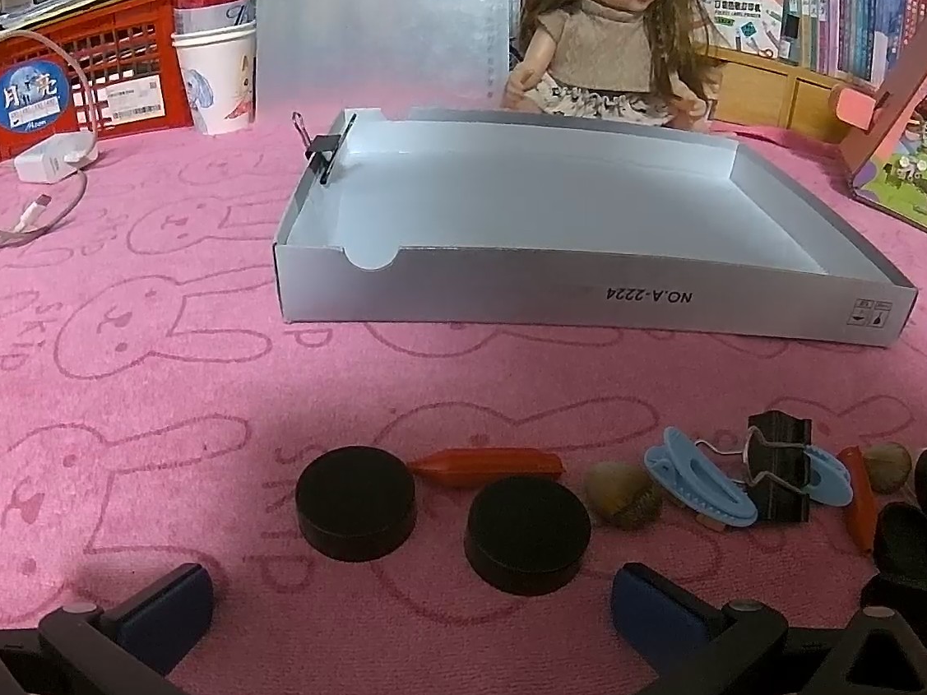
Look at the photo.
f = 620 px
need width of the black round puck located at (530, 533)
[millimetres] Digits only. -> 32
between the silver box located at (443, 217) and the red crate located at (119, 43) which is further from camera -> red crate
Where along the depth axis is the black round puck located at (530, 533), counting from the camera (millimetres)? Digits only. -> 158
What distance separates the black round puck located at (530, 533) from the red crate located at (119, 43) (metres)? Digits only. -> 0.60
